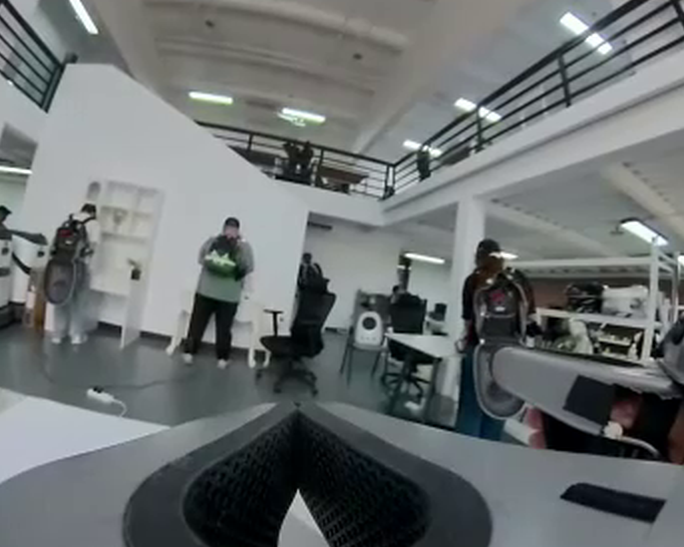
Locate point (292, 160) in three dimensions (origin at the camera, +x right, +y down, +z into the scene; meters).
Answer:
(-0.895, -2.121, 5.359)

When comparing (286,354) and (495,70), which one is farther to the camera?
(495,70)

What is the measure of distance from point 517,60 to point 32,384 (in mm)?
8193

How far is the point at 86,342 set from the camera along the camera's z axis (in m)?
2.389

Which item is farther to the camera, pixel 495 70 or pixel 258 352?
pixel 495 70

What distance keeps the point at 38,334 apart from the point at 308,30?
659.3cm

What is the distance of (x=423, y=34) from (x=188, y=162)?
4690 millimetres

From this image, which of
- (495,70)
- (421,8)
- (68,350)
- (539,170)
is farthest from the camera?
(495,70)

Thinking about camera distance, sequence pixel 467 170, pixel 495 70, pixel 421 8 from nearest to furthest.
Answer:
1. pixel 467 170
2. pixel 421 8
3. pixel 495 70

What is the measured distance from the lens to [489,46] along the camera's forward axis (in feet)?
15.193

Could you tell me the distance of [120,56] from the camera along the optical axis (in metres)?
3.882

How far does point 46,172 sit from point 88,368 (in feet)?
8.832

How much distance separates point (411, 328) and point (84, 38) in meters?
8.279

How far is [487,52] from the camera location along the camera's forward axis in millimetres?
4786

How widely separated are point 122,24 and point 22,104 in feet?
9.514

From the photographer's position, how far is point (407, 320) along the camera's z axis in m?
3.670

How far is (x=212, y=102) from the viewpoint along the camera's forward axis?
686.5 centimetres

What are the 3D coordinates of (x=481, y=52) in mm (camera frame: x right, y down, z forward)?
(2810, -4101, 4814)

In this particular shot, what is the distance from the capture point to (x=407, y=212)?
4810 mm

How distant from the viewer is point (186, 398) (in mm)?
2084

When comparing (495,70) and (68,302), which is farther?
(495,70)

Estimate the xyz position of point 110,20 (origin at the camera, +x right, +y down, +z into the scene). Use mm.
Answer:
(-3750, -4336, 3184)

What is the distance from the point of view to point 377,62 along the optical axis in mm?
5667
